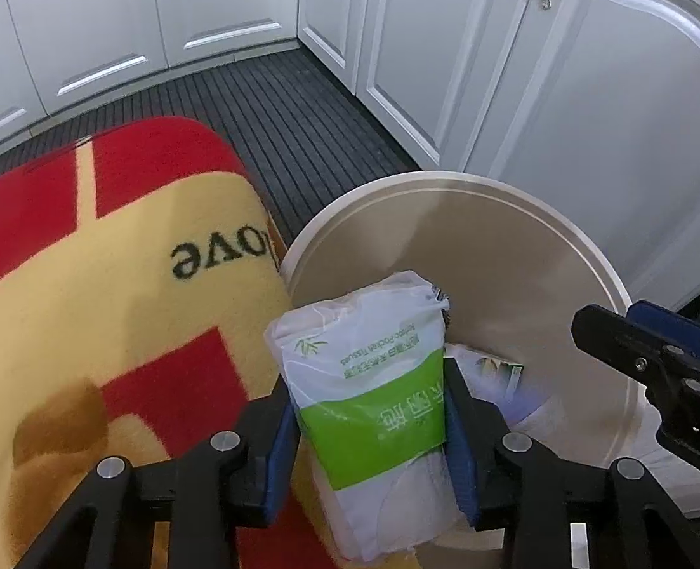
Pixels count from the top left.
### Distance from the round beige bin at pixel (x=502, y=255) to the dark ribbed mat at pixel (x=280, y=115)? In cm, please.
87.9 cm

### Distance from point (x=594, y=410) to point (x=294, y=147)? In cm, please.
89.2 cm

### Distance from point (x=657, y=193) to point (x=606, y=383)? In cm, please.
29.4 cm

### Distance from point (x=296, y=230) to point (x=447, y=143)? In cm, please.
35.9 cm

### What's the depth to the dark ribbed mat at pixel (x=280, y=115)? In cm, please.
101.0 cm

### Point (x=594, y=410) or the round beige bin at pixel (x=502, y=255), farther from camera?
the round beige bin at pixel (x=502, y=255)

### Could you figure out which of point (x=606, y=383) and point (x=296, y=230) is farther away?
point (x=296, y=230)

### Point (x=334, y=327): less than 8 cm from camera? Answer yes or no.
no

